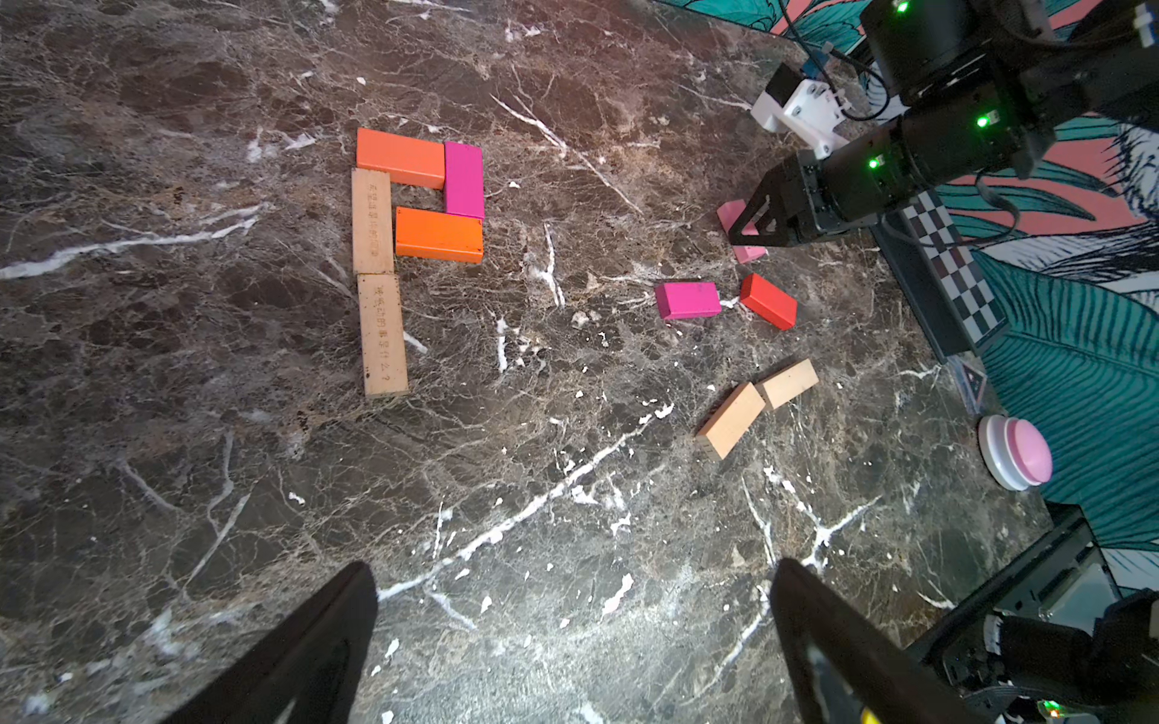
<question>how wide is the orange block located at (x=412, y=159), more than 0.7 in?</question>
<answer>yes</answer>
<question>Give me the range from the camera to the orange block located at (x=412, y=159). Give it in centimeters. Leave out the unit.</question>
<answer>30.0</answer>
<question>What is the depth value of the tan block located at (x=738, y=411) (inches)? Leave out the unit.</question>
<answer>14.1</answer>
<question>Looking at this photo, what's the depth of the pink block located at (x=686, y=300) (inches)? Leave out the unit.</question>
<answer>14.5</answer>
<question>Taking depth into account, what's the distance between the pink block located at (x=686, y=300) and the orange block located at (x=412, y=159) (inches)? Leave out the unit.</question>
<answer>9.8</answer>
